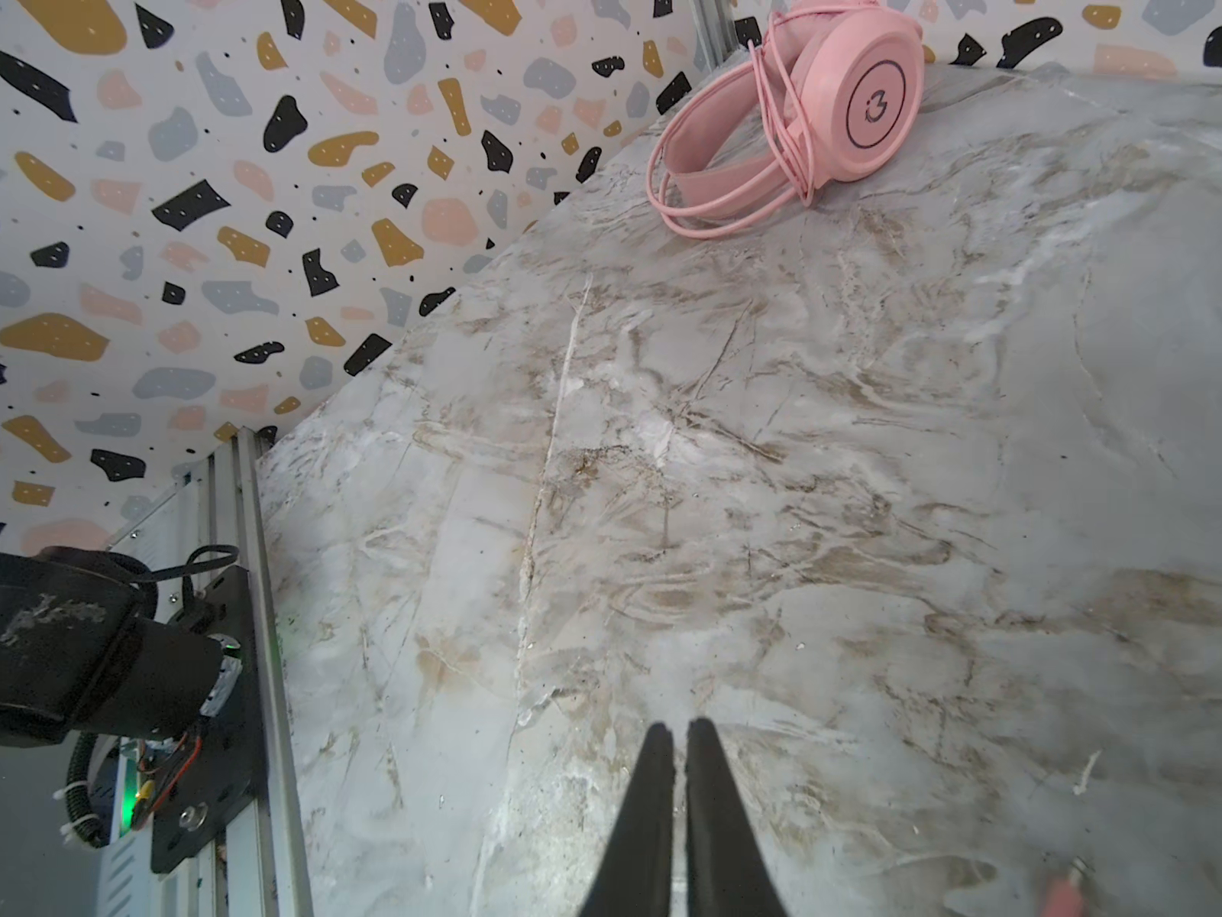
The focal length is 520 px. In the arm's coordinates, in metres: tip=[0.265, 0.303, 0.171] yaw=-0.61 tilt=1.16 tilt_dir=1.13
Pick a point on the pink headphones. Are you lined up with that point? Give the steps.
Pink headphones: pixel (832, 103)
Where the gripper would land if lowered vertically: (807, 822)
Offset right in the picture ≈ 0.089 m
Offset up in the picture ≈ 0.378 m
Picture right, in the arm's axes = (cos(yaw), sin(yaw)) = (cos(-0.61), sin(-0.61)) = (0.820, -0.573)
Picture up, in the arm's axes = (-sin(yaw), cos(yaw)) = (0.573, 0.820)
Move = offset right · picture right + offset up · picture up = 0.089 · (0.820, -0.573) + 0.378 · (0.573, 0.820) = (0.290, 0.259) m
New position = tip + move = (0.265, 0.303) + (0.290, 0.259) = (0.555, 0.562) m
Distance to move = √(0.290² + 0.259²) = 0.389 m
Lined up (within 0.02 m)? 0.389 ≥ 0.02, so no
